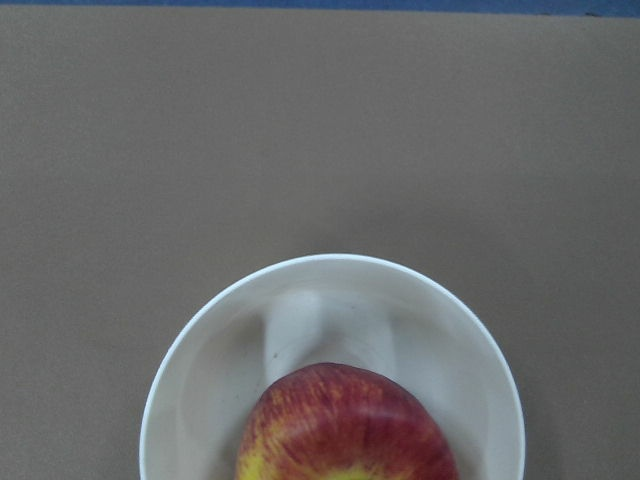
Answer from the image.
If I'm looking through this camera, how far away is the spot at pixel column 74, row 20? Tell me briefly.
The camera is 0.204 m from the spot at pixel column 74, row 20.
Report the depth value at the spot at pixel column 331, row 331. Tell me briefly.
Somewhere near 0.187 m.
In this image, is the spot at pixel column 418, row 146 over 0.3 m away from the camera? (yes/no)
no
How far does the camera sit from the spot at pixel column 86, row 127? Tell me briefly.
It's roughly 0.199 m from the lens.
If I drew a straight line from the spot at pixel column 418, row 146 to the spot at pixel column 331, row 331, how long would it be? Tell me briefly.
They're about 0.089 m apart.
What is the direct line distance between the spot at pixel column 460, row 382 and the spot at pixel column 86, row 127? Tell me briefly.
They're about 0.184 m apart.
Is the spot at pixel column 429, row 343 further away from the camera than the spot at pixel column 144, row 47? (yes/no)
no
